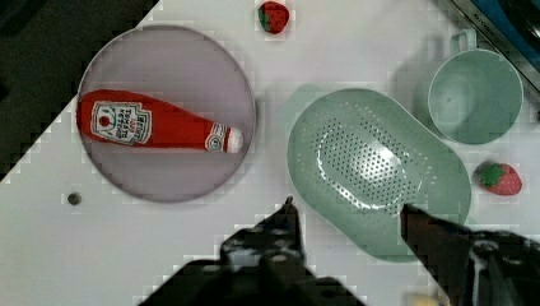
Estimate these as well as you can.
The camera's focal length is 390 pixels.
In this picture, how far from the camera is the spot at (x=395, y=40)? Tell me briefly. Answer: Around 0.587 m.
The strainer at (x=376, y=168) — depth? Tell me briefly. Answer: About 0.556 m from the camera.
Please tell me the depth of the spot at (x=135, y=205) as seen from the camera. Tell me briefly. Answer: It's 0.572 m away.
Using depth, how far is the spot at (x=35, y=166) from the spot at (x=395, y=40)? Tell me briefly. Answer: 0.559 m
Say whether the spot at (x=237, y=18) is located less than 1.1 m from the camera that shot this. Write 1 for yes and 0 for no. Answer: 1
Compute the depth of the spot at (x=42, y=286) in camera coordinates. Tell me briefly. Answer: Maybe 0.566 m.
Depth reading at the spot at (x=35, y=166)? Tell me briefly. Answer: Approximately 0.570 m.
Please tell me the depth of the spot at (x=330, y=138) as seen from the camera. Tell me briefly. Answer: The spot at (x=330, y=138) sits about 0.555 m away.
